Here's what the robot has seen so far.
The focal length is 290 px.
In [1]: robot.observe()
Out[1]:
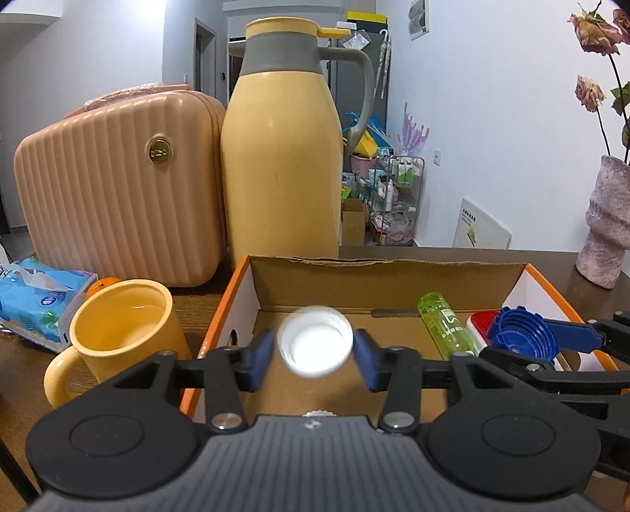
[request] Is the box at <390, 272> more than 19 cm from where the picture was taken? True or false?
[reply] True.
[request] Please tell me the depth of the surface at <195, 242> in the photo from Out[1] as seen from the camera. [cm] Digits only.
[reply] 30.1
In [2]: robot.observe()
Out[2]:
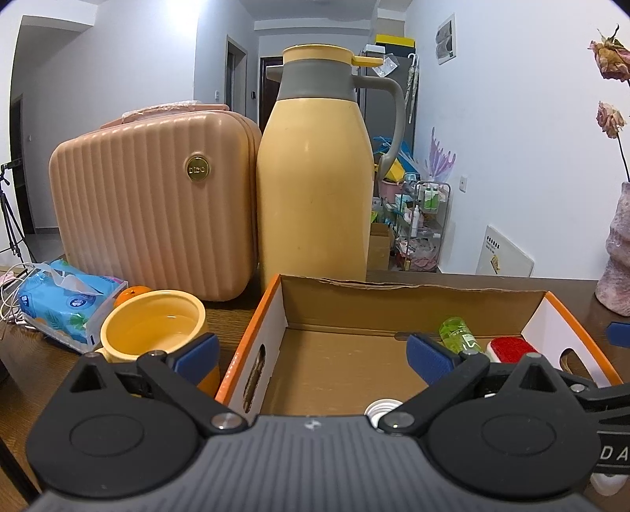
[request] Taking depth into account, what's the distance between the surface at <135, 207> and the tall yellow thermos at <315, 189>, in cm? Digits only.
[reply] 21.0
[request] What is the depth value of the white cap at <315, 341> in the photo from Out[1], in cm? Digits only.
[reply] 14.8
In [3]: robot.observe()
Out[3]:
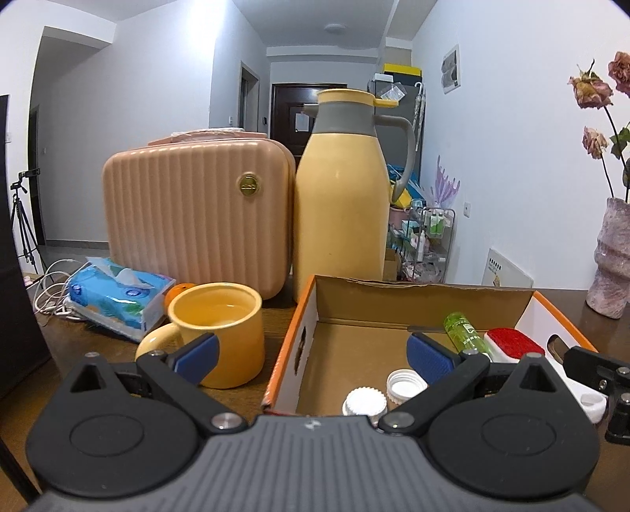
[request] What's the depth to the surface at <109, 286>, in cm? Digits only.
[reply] 30.5
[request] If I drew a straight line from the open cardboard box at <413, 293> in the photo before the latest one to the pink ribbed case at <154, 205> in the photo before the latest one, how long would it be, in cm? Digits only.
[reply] 30.0
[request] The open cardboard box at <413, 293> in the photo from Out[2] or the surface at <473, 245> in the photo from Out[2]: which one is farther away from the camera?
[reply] surface at <473, 245> in the photo from Out[2]
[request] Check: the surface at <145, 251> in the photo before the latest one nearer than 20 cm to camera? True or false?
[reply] False.
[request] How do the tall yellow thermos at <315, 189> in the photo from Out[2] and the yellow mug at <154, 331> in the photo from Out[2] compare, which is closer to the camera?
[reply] yellow mug
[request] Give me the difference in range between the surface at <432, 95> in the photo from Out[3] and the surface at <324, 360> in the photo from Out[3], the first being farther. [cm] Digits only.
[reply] 188.2
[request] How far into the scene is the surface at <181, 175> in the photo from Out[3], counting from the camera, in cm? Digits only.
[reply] 35.4
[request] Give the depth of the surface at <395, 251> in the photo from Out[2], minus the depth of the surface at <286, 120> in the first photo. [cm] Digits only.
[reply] 188.1
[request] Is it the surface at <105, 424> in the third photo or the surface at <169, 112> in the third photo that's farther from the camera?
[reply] surface at <169, 112> in the third photo
